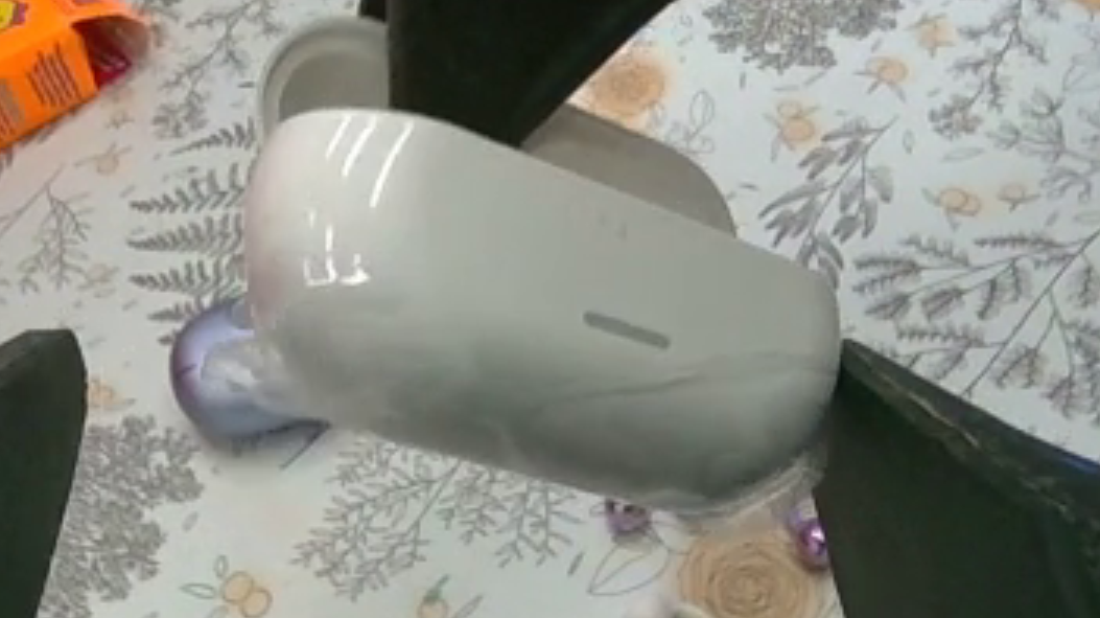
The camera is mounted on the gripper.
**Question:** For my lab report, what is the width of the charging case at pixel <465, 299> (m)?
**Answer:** Best guess: 0.03 m.

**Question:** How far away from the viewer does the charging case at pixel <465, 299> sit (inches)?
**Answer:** I'd say 4 in.

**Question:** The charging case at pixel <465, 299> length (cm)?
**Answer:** I'd put the charging case at pixel <465, 299> at 6 cm.

